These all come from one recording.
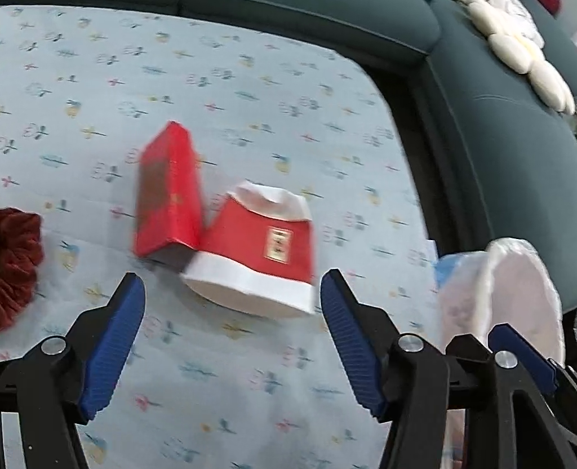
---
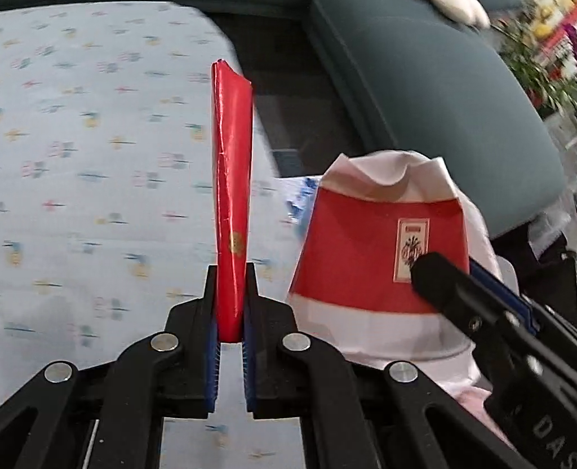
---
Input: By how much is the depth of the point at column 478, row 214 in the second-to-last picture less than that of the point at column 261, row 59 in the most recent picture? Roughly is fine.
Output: 342 mm.
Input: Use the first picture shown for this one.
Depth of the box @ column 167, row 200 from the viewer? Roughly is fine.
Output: 207 mm.
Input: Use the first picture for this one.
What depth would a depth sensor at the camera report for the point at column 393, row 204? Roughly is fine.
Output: 340 mm.
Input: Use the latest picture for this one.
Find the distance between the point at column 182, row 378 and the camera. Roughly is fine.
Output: 72 mm.
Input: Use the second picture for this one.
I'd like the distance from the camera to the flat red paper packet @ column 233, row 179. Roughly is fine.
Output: 105 mm.
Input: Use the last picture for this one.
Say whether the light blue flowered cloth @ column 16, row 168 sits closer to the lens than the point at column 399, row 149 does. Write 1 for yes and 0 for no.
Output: 1
